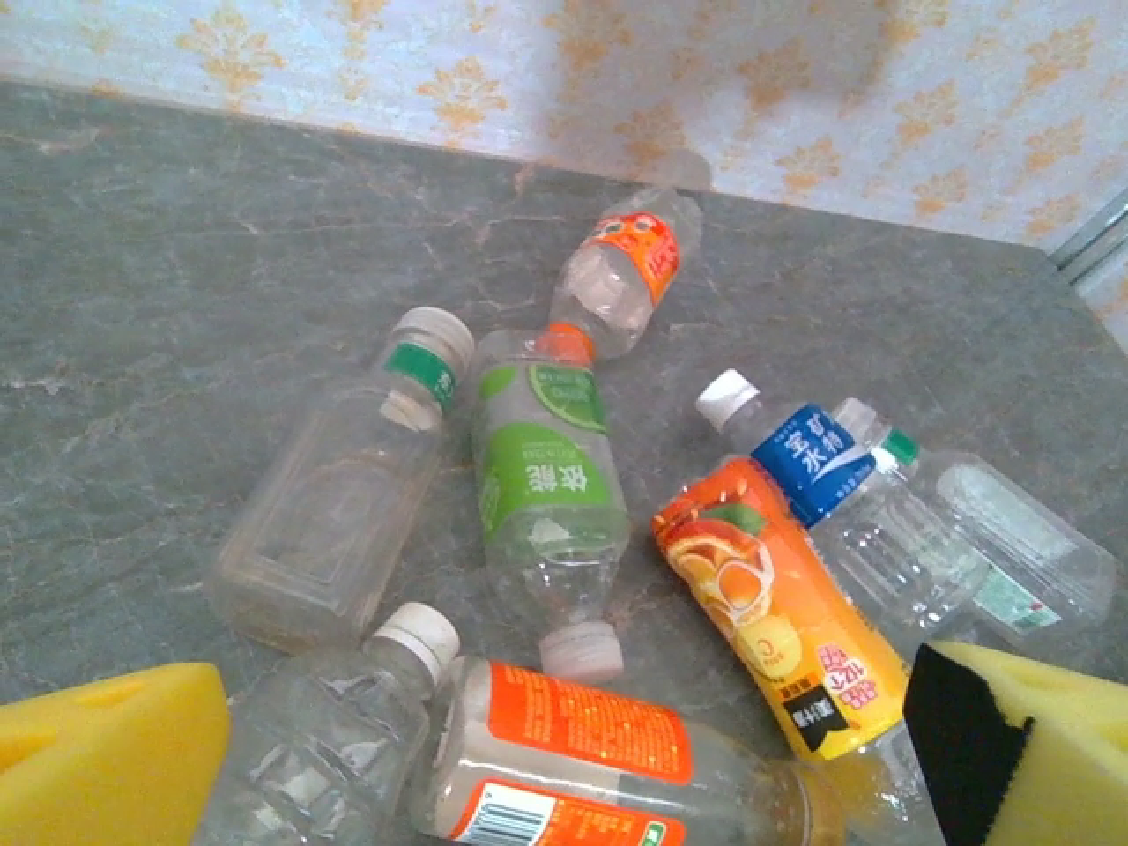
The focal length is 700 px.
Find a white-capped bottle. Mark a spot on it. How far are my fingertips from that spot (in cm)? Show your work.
Where the fingertips would meet: at (564, 681), depth ≈ 9.4 cm
White-capped bottle: at (307, 559), depth ≈ 24.0 cm
Ahead = object depth − fingertip depth = 24.0 − 9.4 = 14.6 cm
Right of the fingertips ≈ -8.7 cm
Down from the fingertips ≈ 1.2 cm
Distance = √(ahead² + right² + down²) = √(14.6² + (-8.7)² + 1.2²) = 17.0 cm
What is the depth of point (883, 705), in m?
0.272
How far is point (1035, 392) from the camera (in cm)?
54.2
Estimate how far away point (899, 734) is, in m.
0.277
